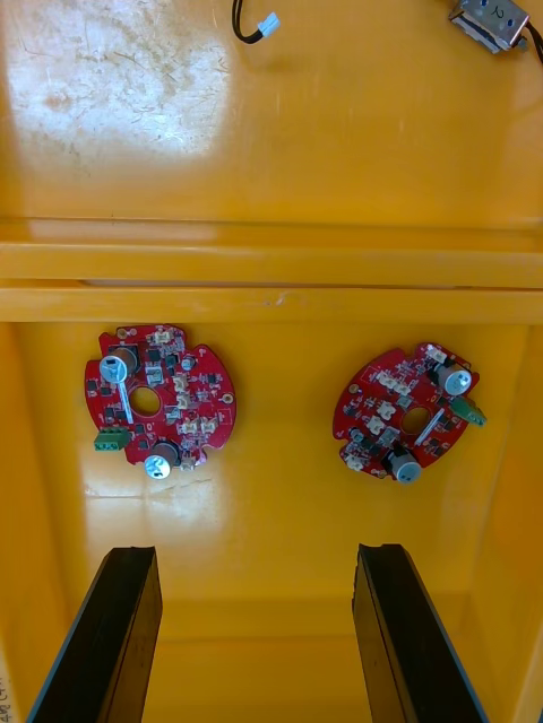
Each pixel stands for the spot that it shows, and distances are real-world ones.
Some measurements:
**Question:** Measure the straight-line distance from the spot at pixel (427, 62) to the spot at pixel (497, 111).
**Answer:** About 0.044 meters.

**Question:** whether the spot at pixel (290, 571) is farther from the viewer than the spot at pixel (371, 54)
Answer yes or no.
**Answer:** Yes.

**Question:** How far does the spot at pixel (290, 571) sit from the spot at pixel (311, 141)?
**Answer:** About 0.281 meters.

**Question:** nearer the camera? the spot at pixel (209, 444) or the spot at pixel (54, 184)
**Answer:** The spot at pixel (54, 184).

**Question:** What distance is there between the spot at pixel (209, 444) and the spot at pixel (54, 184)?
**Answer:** About 0.165 meters.

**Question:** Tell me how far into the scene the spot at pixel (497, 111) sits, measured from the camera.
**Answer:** About 0.222 meters.

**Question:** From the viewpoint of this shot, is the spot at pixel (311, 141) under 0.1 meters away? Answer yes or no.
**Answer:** No.

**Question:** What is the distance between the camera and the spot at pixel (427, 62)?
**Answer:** About 0.214 meters.

